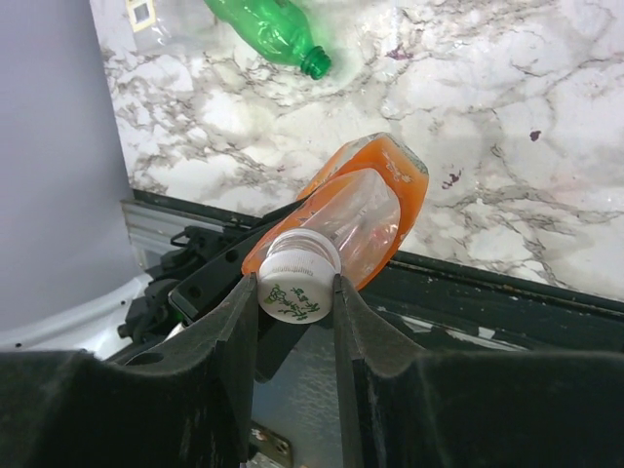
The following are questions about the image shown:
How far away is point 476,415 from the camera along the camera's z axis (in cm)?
3.1

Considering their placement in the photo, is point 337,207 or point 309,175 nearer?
point 337,207

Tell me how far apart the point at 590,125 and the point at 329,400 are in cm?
50.9

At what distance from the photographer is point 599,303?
1.154ft

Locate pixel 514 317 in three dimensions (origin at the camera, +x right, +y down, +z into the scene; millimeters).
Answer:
(210, 85, 400)

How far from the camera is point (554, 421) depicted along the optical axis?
3.0 centimetres

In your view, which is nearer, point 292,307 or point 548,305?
point 292,307

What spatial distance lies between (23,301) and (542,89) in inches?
31.14

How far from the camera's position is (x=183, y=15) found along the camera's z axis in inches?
17.33

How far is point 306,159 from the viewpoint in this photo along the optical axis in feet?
1.56

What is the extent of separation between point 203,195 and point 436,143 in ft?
1.24

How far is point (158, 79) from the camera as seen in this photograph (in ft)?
1.88

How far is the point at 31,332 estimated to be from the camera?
414mm

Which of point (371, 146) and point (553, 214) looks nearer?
point (371, 146)

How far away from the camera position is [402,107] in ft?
1.27

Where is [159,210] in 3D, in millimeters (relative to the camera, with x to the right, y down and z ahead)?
(-285, -49, 697)

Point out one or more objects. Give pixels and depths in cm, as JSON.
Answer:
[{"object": "white cap", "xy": [297, 281], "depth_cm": 13.7}]

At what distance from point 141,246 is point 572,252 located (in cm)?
72.6
